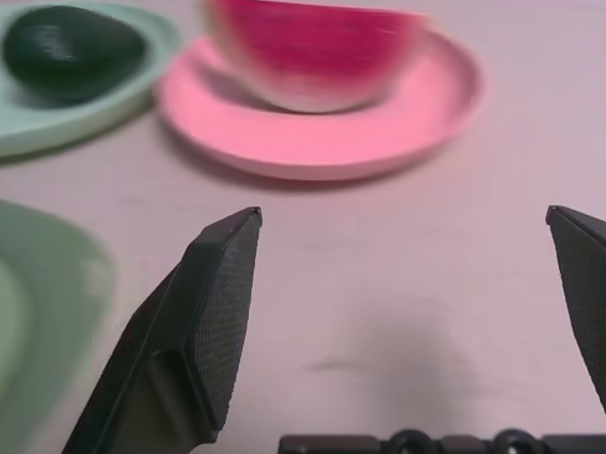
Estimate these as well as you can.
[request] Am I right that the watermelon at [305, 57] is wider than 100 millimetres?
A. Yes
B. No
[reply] B
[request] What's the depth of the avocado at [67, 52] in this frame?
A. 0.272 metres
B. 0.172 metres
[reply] A
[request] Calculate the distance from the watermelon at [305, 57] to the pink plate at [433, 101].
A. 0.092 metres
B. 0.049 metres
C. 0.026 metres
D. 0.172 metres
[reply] A
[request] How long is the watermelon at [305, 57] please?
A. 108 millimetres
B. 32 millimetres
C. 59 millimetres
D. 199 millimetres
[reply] A
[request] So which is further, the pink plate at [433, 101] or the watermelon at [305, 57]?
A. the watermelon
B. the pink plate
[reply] B
